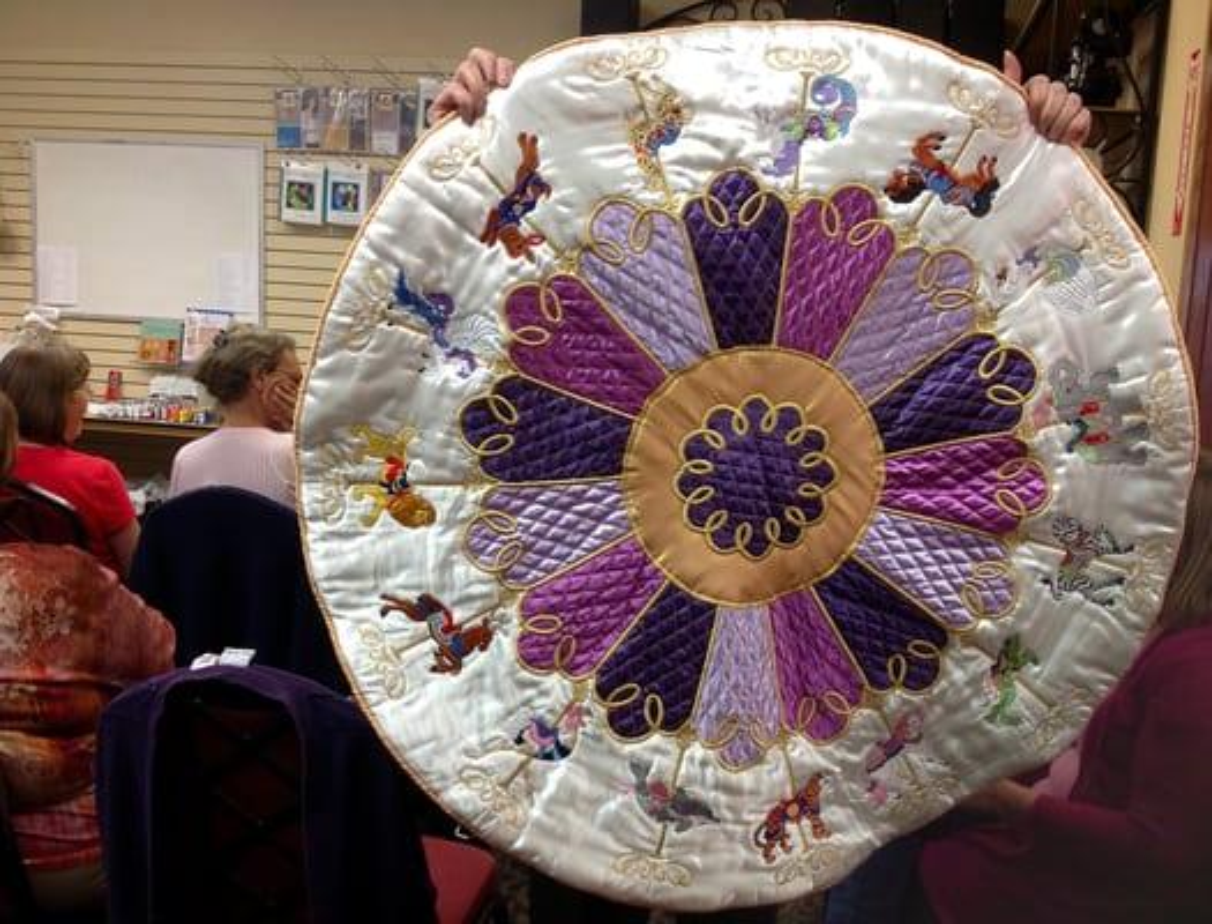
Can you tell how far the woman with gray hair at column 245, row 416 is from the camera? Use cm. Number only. 366
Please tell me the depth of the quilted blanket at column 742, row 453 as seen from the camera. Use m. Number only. 2.21
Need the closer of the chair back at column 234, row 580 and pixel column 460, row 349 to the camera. pixel column 460, row 349
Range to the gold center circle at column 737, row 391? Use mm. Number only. 2204
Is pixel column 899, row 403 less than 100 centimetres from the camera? no
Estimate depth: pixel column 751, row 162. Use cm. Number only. 214
